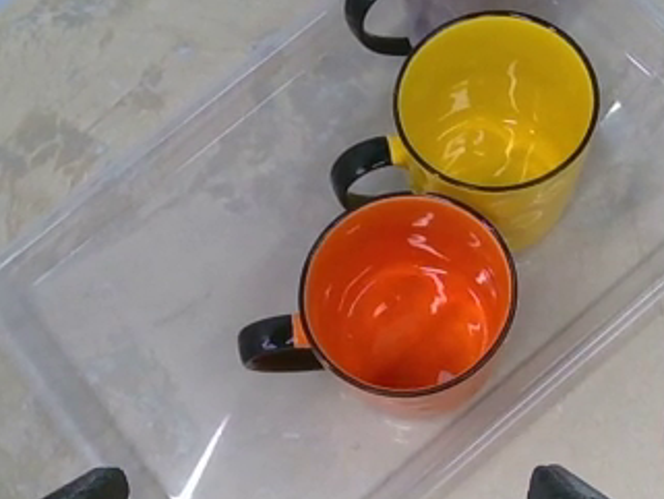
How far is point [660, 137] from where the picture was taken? 43.0 cm
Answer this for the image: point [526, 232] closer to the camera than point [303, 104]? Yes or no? yes
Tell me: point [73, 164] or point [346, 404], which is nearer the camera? point [346, 404]
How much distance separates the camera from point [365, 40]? 42.3 cm
